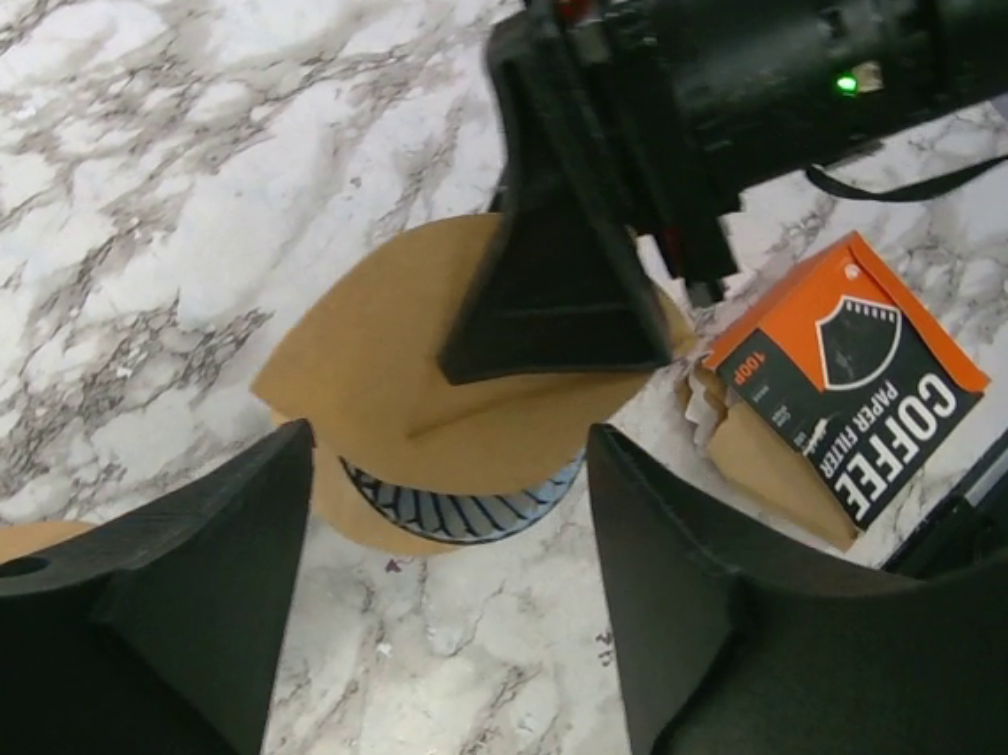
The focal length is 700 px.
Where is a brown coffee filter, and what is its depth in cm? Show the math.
Pixel: (355, 369)
Opposite edges: (347, 275), (544, 479)
Size in pixels = √((544 − 347)² + (479 − 275)²) = 284 px
Physical size ≈ 8.7 cm
Depth = focal length × physical size ÷ size in pixels = 700 × 8.7 ÷ 284 = 21.4 cm
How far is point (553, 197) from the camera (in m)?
0.18
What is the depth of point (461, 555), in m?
0.42
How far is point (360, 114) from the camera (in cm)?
46.9
